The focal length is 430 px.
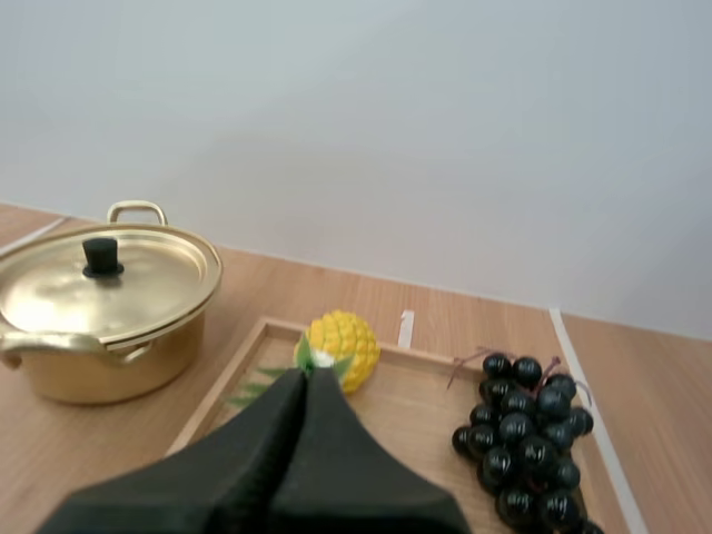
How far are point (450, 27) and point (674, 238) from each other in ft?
1.023

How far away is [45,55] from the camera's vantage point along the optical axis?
18.04 inches

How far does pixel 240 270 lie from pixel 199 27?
0.249 metres

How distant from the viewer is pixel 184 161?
0.498m

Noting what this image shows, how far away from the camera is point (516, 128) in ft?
1.350

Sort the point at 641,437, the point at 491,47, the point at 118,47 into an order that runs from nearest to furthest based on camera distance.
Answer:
the point at 641,437 < the point at 491,47 < the point at 118,47

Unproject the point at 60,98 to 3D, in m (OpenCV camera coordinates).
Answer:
(-0.338, -0.196, 0.483)

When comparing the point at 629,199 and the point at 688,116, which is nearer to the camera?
the point at 688,116

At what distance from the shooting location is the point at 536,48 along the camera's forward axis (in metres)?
0.372

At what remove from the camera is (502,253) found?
19.07 inches

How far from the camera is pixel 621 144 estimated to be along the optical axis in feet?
1.317

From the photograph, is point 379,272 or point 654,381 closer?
point 654,381

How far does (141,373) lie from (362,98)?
1.026 feet

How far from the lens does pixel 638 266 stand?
18.24 inches

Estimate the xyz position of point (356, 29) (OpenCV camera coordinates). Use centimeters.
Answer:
(-0.2, -22.1, 39.1)

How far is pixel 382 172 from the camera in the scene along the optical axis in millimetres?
461

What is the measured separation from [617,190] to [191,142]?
454 mm

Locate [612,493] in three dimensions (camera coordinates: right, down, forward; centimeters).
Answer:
(17.7, 15.5, 29.8)

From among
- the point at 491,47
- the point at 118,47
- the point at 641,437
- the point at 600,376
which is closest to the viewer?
the point at 641,437

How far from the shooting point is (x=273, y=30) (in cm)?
40.4

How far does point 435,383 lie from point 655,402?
203 millimetres

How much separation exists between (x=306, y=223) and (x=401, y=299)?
143 mm
